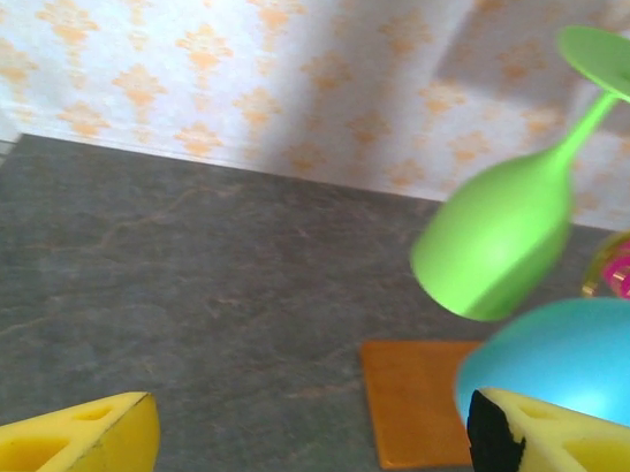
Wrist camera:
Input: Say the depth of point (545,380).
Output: 217 millimeters
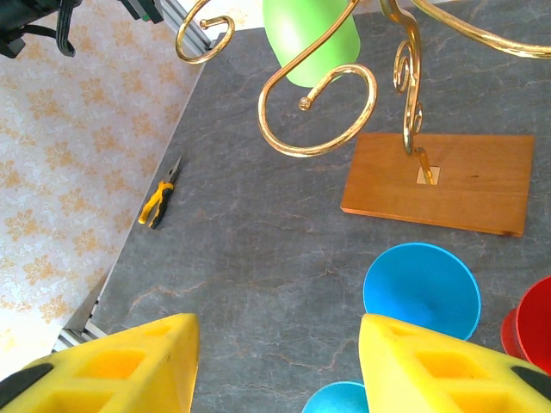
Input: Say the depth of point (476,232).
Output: 398 millimeters
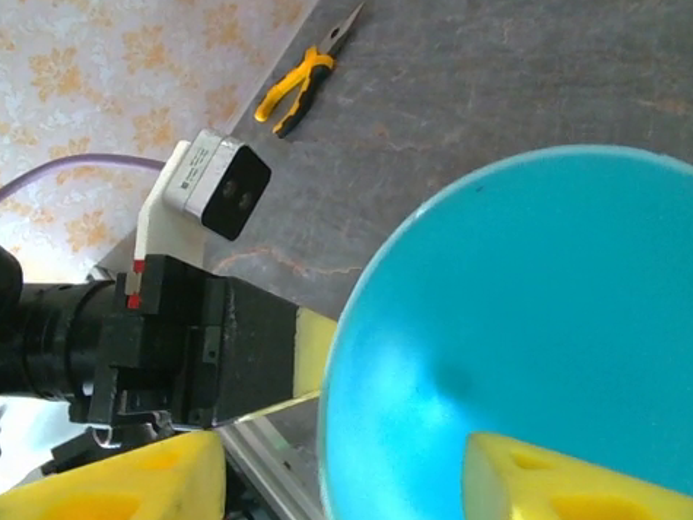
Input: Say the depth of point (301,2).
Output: 695 millimeters
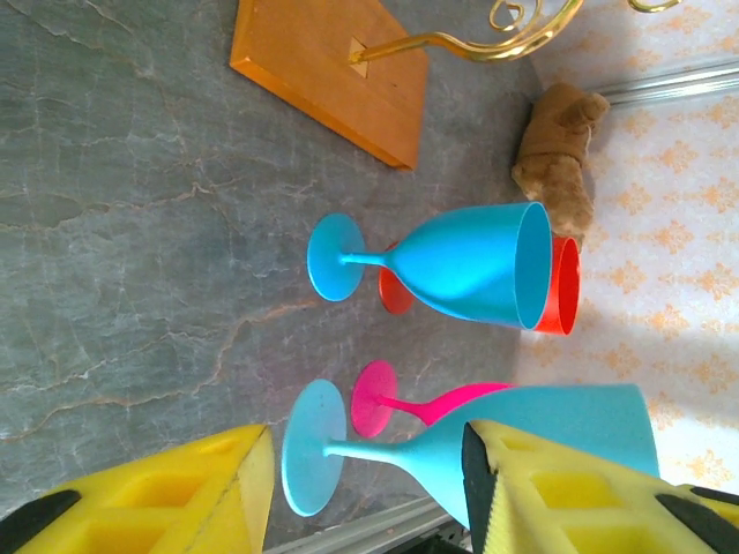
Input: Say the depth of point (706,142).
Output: 753 millimeters
